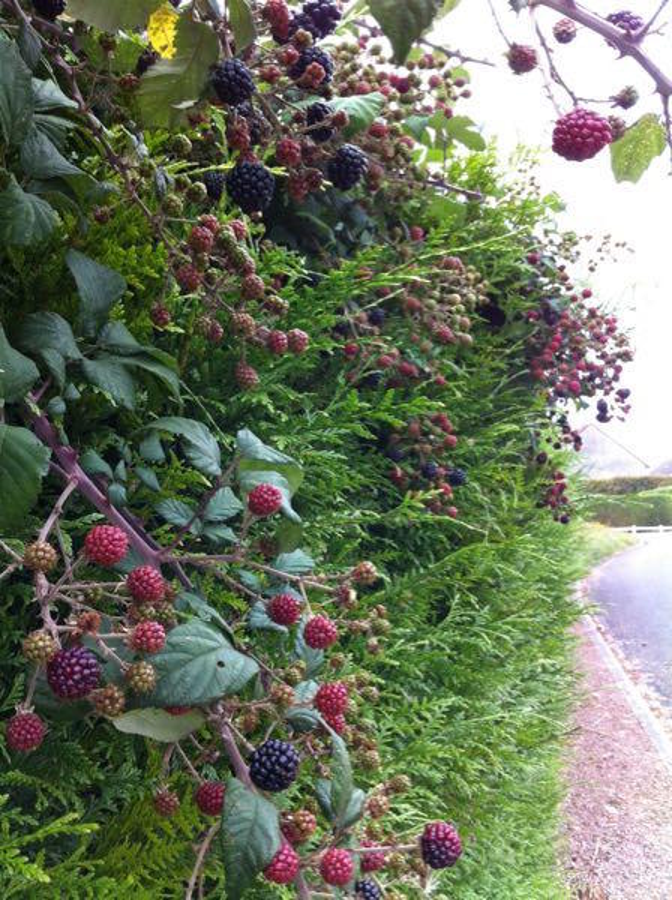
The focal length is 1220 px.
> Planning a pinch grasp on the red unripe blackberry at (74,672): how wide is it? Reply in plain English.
Somewhere near 2.0 centimeters.
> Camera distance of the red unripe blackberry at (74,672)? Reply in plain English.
Maybe 44.0 centimeters.
